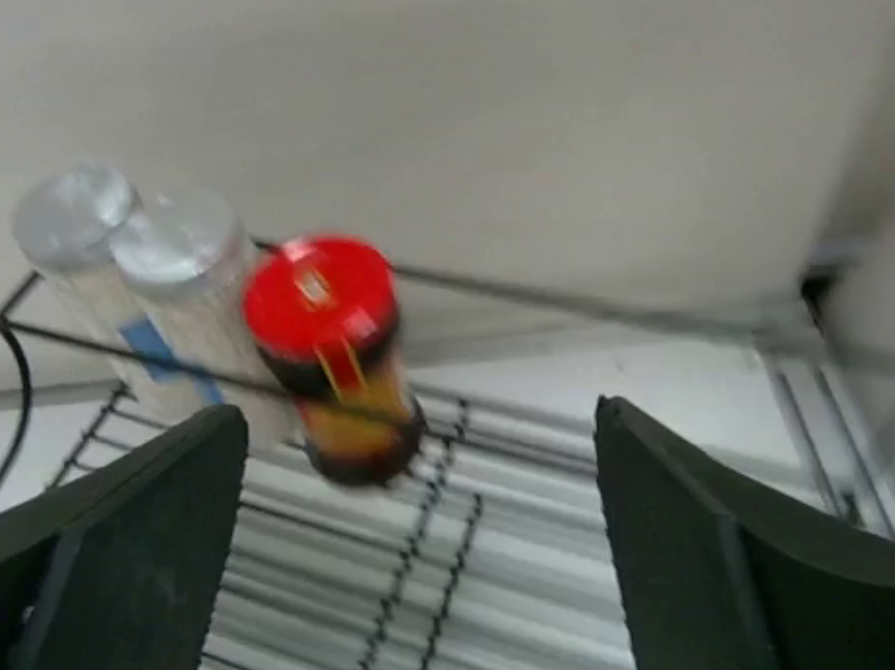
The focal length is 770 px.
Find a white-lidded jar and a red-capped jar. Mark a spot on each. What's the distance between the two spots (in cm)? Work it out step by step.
White-lidded jar: at (181, 252), depth ~ 32.1 cm
Red-capped jar: at (318, 297), depth ~ 31.9 cm
Difference in the image plane ~ 6.1 cm
Depth difference = 32.1 - 31.9 = 0.2 cm
Total distance = sqrt(difference in the image plane**2 + depth difference**2) = sqrt(6.1**2 + 0.2**2) = 6.1 cm
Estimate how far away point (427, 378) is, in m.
0.628
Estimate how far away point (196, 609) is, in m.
0.119
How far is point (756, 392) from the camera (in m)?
0.590
